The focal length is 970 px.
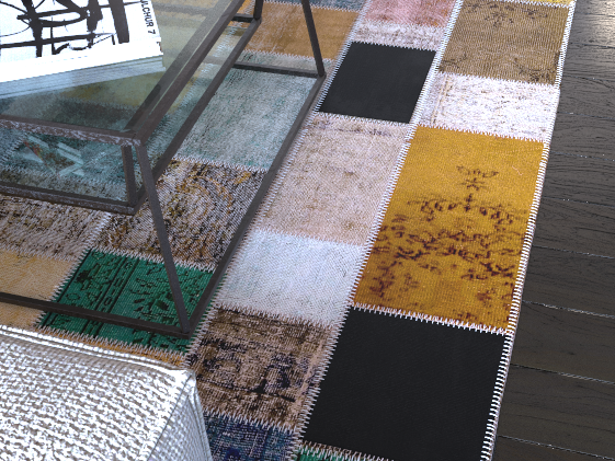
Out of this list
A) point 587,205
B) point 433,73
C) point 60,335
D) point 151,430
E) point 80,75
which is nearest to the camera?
point 151,430

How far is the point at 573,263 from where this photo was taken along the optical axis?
1793mm

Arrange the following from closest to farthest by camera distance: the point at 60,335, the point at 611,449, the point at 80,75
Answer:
the point at 611,449 → the point at 80,75 → the point at 60,335

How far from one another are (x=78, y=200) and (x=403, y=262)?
60 centimetres

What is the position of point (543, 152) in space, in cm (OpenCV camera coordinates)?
(49, -16, 203)

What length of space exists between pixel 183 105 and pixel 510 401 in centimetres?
84

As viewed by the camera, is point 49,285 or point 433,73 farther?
point 433,73

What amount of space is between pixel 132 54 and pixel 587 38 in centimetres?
125

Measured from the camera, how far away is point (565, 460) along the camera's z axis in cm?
147

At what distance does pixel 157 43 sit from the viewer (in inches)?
63.9

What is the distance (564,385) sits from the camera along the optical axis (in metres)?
1.58

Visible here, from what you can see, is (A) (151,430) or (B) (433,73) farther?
(B) (433,73)

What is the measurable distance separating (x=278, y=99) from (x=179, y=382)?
1.50 m

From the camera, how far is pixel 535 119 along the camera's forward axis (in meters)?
2.12

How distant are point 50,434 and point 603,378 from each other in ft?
3.57

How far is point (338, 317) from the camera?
1708 mm

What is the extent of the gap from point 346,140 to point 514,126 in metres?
0.36

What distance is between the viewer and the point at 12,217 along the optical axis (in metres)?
1.96

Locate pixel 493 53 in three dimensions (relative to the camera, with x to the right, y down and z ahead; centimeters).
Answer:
(45, -43, 233)

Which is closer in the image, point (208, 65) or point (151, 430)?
point (151, 430)

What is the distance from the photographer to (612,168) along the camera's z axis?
78.6 inches

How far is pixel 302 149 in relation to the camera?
2.08m

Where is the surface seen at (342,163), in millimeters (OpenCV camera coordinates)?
(73, -140, 2037)
